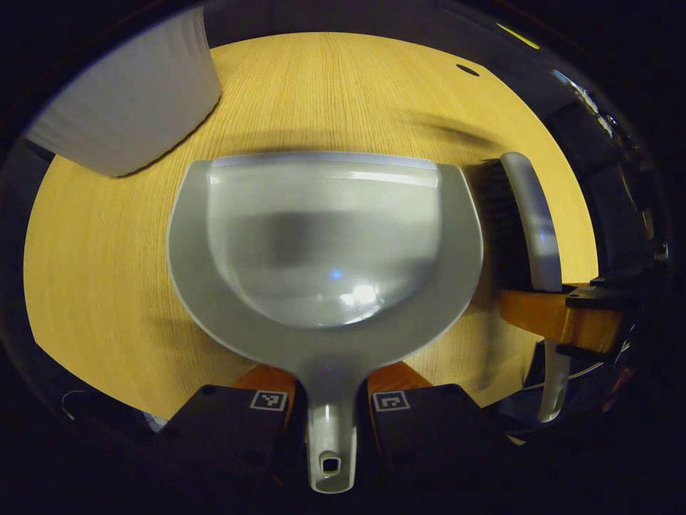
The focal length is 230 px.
Input: ok so pixel [243, 383] and the dustpan at pixel [323, 243], which one is further away from the camera in this shot
Output: The dustpan at pixel [323, 243]
Input: how far is it pixel [424, 265] to pixel [296, 260]
Measure in centimeters. No need to be exact.
Output: About 9 cm
Input: Is distance camera to pixel [259, 158] smaller than 28 cm?
Output: Yes
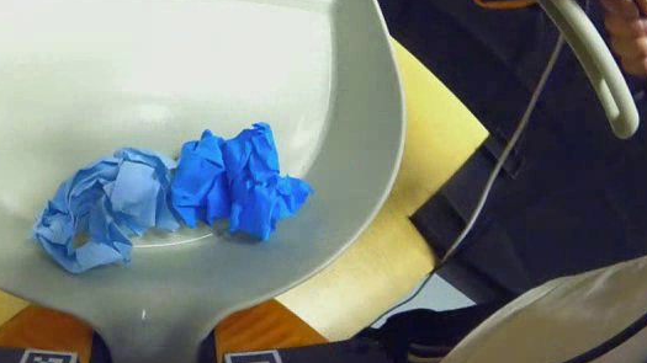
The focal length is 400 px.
Input: ok so pixel [275, 99] and pixel [31, 330], which one is further away from the camera in this shot
Output: Pixel [275, 99]
Input: how far is it pixel [21, 357] to pixel [31, 330]
Measure in centimeters. No need to be exact.
Output: About 3 cm
Input: Is distance camera to pixel [314, 68] smaller than 40 cm?
Output: Yes
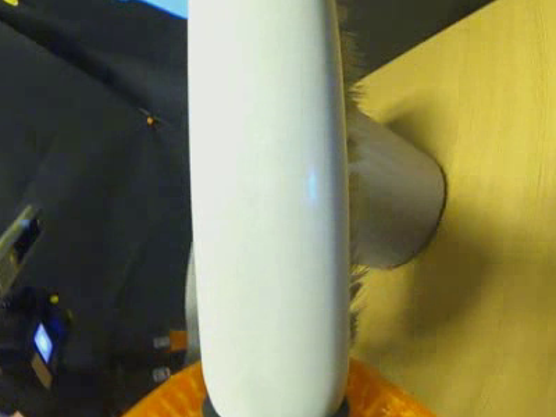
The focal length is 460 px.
Input: ok so the white broom at pixel [266, 192] and pixel [103, 250], which one is further away from the camera in this shot
Output: Pixel [103, 250]
Input: how far is it the white broom at pixel [266, 192] to pixel [28, 125]
Measure in centimeters. No need to be exact.
Output: About 105 cm
Input: Is distance camera to pixel [274, 305] smaller than 20 cm?
Output: Yes
